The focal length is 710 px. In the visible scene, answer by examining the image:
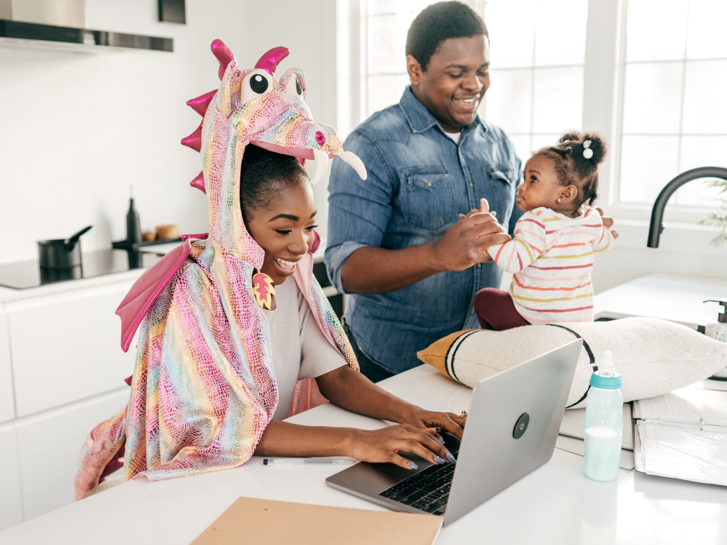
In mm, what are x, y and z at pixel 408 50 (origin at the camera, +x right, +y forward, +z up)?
(115, 1799, 564)

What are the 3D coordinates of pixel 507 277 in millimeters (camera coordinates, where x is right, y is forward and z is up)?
(577, 2846, -20)

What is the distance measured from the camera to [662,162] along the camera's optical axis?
2.70 metres

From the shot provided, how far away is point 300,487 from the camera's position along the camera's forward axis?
3.39 feet

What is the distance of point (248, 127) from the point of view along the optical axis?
3.58ft

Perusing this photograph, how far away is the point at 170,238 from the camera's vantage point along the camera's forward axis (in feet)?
10.6

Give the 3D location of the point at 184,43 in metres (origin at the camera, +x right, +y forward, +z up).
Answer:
(-0.84, 3.34, 1.08)

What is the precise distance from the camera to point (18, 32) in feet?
7.55

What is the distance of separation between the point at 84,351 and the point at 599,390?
1971 millimetres

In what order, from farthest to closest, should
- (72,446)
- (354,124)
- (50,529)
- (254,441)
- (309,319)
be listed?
(354,124)
(72,446)
(309,319)
(254,441)
(50,529)

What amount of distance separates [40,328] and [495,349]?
65.5 inches

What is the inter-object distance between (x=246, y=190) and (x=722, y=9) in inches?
84.2

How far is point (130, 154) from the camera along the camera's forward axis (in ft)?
10.4

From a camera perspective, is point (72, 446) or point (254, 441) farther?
point (72, 446)

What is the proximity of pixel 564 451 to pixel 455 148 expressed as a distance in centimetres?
91

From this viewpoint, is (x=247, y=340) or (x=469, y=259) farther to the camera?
(x=469, y=259)

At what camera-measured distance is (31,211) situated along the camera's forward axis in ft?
9.31

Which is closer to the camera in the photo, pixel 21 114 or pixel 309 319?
pixel 309 319

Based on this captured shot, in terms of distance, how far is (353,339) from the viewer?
1.97 metres

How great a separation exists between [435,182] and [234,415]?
88 centimetres

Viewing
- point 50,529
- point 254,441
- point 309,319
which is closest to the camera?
point 50,529

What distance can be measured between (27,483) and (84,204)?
3.89 ft

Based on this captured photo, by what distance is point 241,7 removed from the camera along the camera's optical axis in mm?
3553
